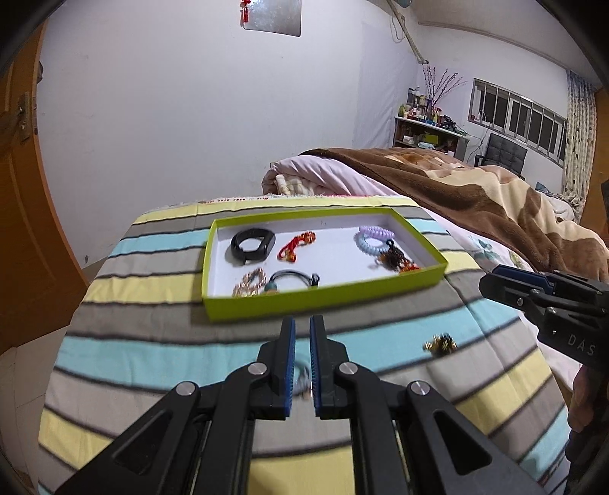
### Guess how far the surface at (439, 309) is from the lens. (in mm)
Measured from the camera, the surface at (439, 309) is 233 mm away.

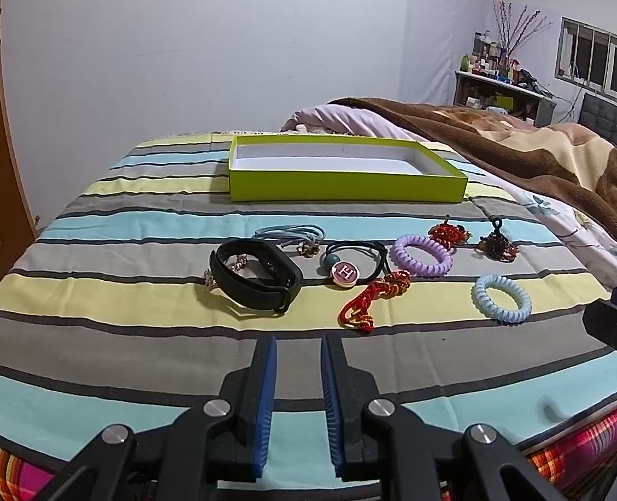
### Guess how far the surface at (200, 24) is from the lens. (in mm)
Measured from the camera, the surface at (200, 24) is 1083 mm away.

